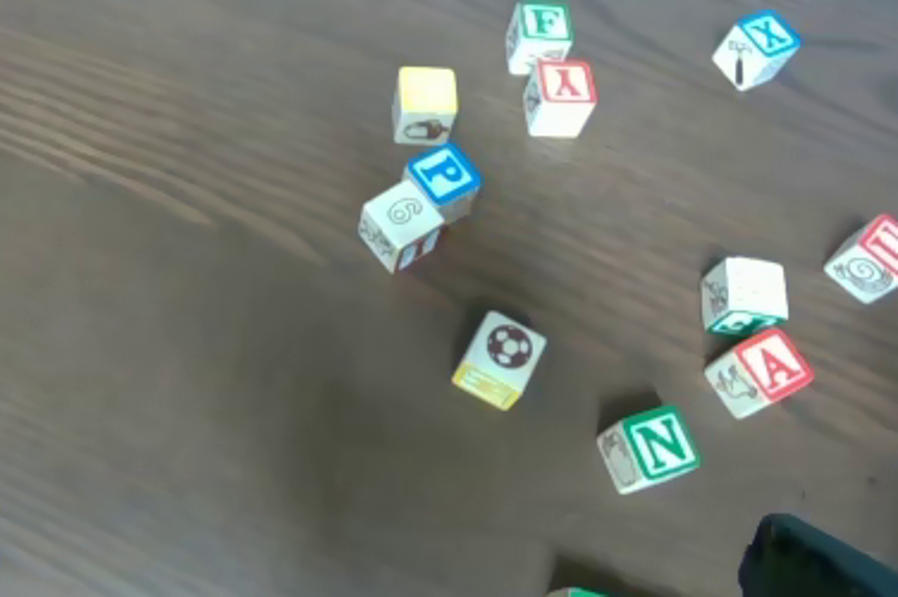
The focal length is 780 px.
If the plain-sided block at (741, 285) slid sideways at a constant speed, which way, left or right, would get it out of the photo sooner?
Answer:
right
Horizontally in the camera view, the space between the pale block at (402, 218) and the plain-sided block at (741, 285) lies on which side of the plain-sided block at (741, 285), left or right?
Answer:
left
